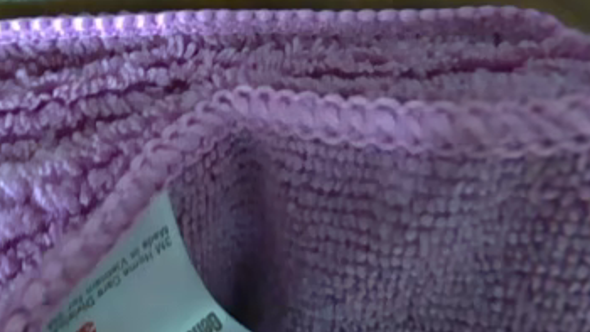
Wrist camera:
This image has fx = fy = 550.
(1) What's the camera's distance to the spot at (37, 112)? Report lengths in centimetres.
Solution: 7.3 cm or so.
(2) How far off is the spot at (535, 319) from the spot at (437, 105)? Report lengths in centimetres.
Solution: It's about 3.1 cm.
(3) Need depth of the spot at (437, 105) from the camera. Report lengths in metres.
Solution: Maybe 0.069 m.
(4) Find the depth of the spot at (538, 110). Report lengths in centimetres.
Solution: Somewhere near 6.8 cm.
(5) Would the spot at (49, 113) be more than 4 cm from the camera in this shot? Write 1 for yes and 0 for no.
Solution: 1
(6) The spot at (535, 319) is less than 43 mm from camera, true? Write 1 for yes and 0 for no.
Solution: 0
